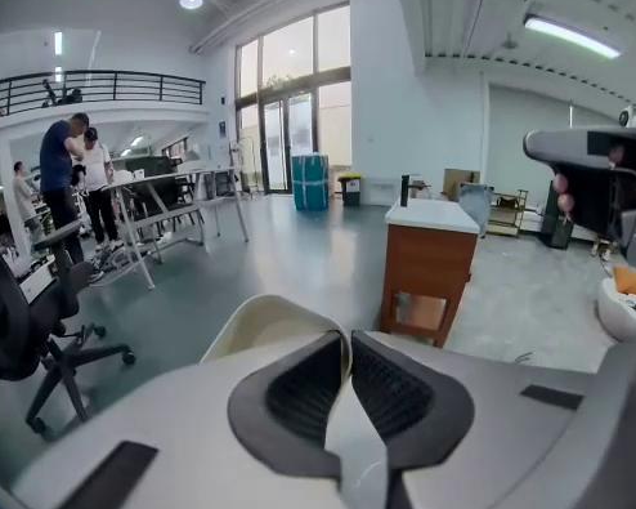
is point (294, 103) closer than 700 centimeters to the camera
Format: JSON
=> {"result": true}
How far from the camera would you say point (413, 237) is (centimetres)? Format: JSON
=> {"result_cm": 78}
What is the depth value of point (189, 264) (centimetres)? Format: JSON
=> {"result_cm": 158}
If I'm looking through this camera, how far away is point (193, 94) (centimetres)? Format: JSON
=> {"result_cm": 428}
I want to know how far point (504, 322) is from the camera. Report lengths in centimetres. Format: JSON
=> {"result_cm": 101}
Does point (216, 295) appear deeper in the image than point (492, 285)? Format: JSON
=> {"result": false}
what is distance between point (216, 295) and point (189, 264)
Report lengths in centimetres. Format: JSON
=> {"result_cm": 61}
